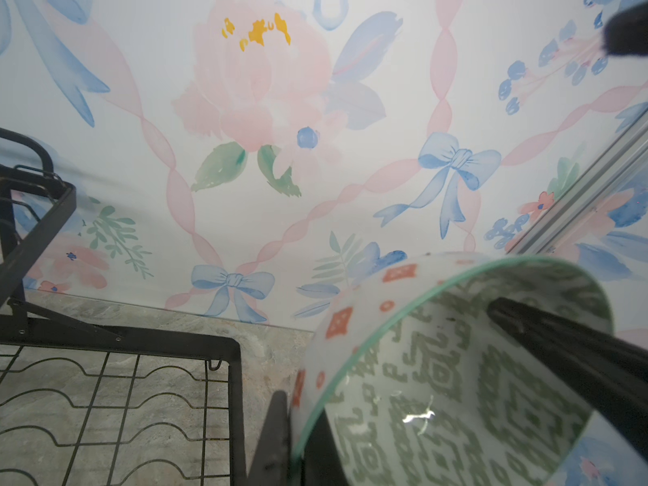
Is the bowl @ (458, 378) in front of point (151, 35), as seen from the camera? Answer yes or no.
yes

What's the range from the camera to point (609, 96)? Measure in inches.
around 17.8in

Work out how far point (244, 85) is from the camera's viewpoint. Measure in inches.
around 12.5in

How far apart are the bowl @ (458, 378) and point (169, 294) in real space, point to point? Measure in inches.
around 17.9in

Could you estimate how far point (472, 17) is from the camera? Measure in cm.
around 35.0cm

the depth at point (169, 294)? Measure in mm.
around 442mm

